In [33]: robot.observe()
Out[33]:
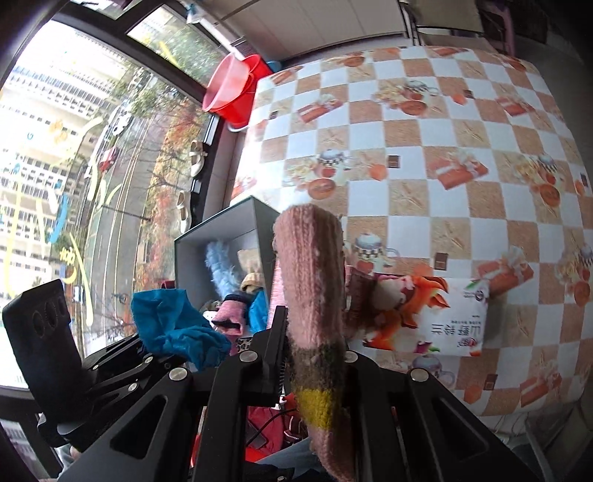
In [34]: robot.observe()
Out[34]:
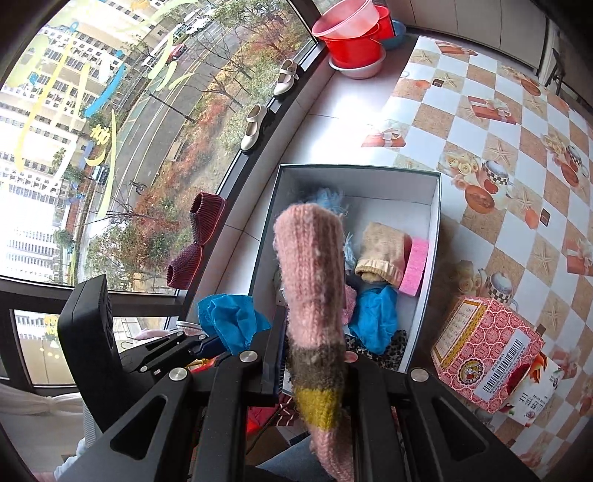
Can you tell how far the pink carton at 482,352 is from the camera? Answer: 12.0 cm
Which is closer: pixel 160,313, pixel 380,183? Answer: Pixel 380,183
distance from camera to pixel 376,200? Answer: 32.0 cm
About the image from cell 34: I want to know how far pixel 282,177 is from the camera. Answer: 29.2 cm
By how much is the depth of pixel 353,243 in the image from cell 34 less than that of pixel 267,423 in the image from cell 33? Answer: 25.7 cm
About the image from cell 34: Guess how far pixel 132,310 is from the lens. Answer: 79.3 cm
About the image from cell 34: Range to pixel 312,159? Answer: 103.1 cm
